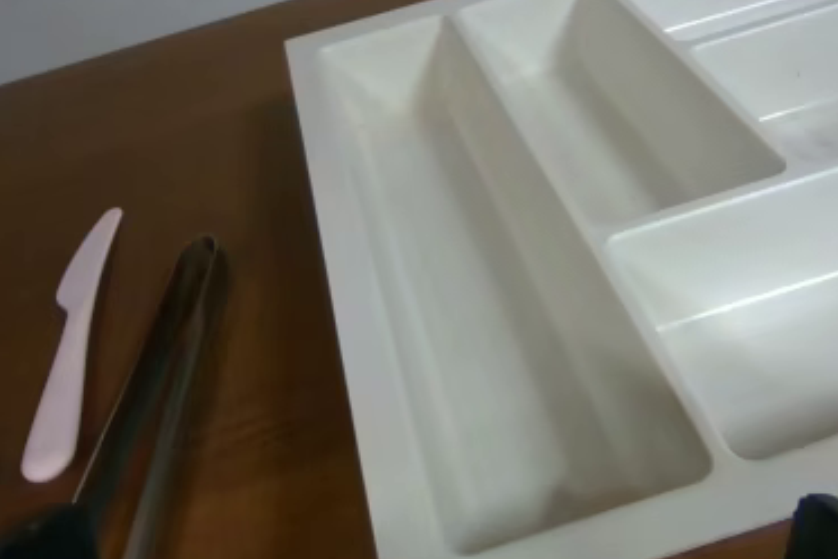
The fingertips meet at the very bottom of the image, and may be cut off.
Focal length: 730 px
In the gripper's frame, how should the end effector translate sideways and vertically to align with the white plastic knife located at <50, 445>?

Move 159mm left and 117mm down.

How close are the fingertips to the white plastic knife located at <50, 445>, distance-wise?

Close to 255mm.

